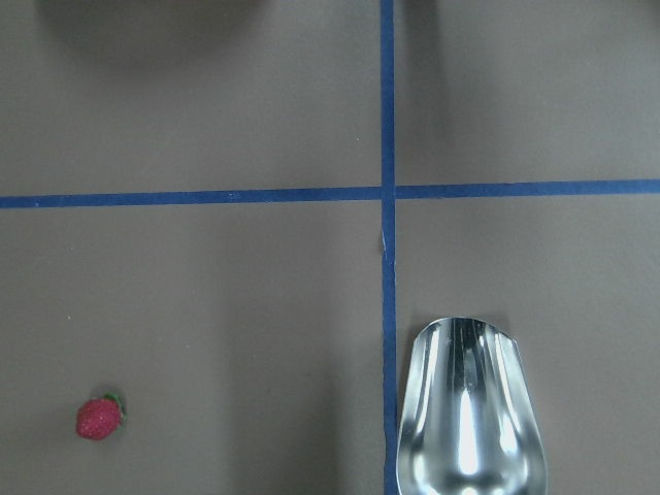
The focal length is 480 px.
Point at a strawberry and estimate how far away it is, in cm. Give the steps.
Position in the image: (100, 419)
Opposite edges: (91, 399), (109, 435)
Apparent size = √((109 − 91)² + (435 − 399)²) = 40 px
Physical size ≈ 3.1 cm
Distance = focal length × physical size ÷ apparent size = 480 × 3.1 ÷ 40 = 37.2 cm
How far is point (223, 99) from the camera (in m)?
0.377
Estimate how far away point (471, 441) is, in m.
0.331
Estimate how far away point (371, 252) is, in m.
0.362
